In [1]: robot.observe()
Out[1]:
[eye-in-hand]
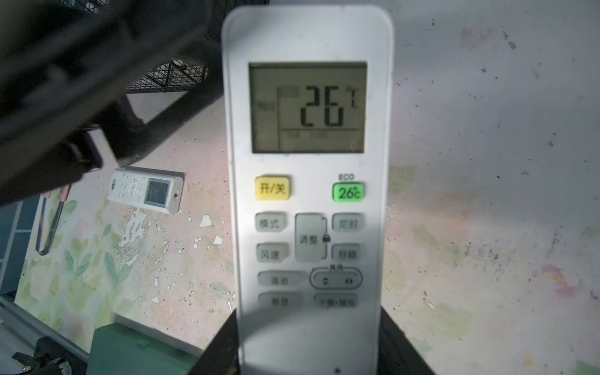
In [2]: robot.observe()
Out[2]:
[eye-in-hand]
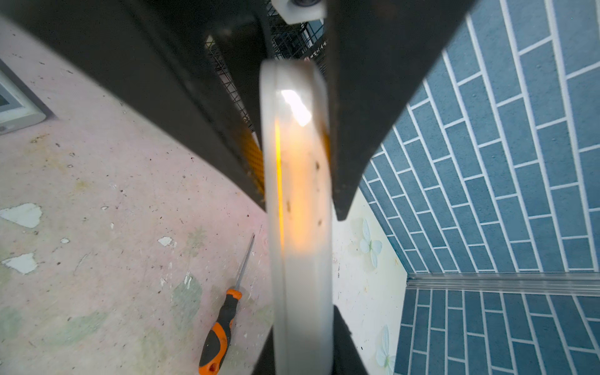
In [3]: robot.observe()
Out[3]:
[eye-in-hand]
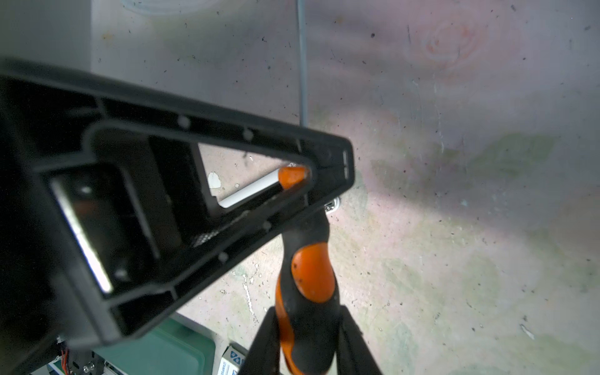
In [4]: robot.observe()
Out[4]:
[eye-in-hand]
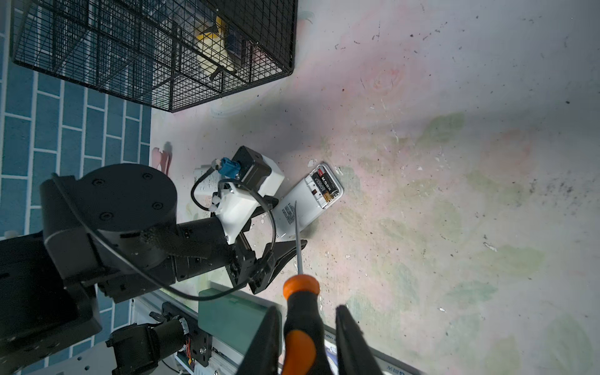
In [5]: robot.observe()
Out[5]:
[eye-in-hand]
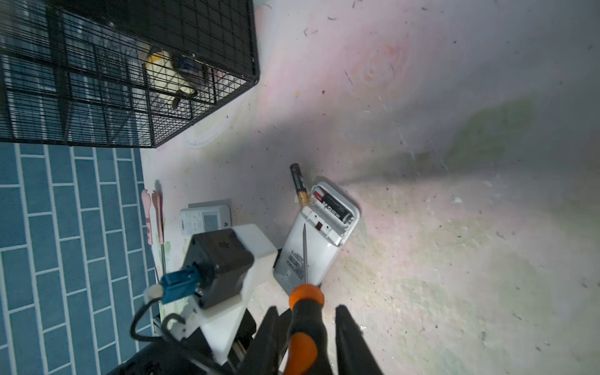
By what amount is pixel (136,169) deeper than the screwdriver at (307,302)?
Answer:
21.4 inches
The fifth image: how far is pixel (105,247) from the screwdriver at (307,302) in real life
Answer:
28.9 inches
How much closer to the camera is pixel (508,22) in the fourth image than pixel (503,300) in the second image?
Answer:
13.5 inches
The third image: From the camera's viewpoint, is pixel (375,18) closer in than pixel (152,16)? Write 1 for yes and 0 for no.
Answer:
1
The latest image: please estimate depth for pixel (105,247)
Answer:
22.7 inches
